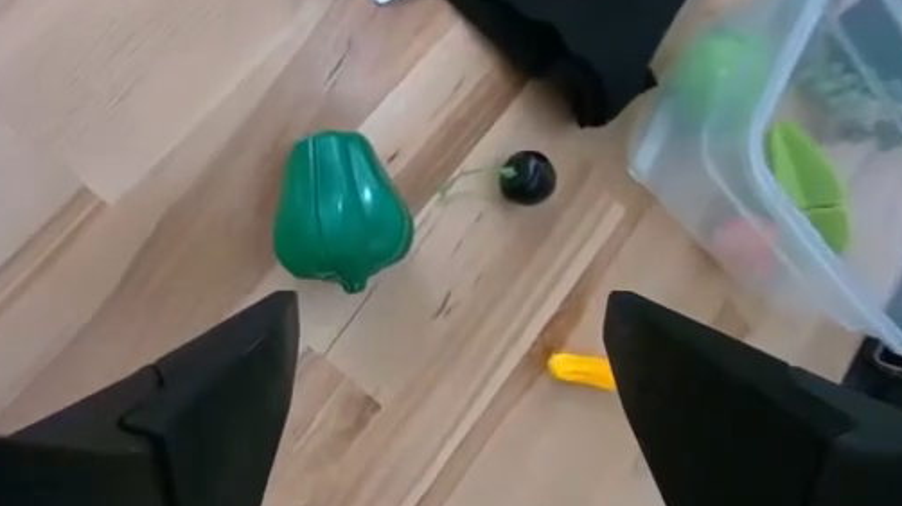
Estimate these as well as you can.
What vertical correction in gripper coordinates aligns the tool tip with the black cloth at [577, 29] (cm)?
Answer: Up 4.7 cm
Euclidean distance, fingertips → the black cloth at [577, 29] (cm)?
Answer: 19.2 cm
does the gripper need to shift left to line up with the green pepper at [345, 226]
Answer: Yes
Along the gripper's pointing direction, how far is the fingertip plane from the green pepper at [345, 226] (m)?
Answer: 0.089 m
